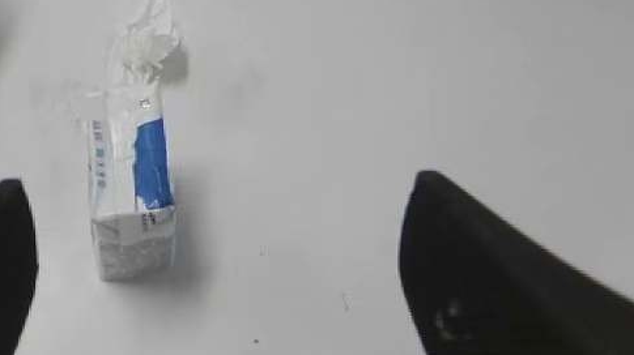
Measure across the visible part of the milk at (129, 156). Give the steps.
Real size ≈ 15.5 cm
Edge pixels: (125, 278), (134, 19)
Size in pixels = √((134 - 125)² + (278 - 19)²) = 259 px
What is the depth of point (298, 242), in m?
0.365
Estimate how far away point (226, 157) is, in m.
0.387
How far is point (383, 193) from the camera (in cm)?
38.5
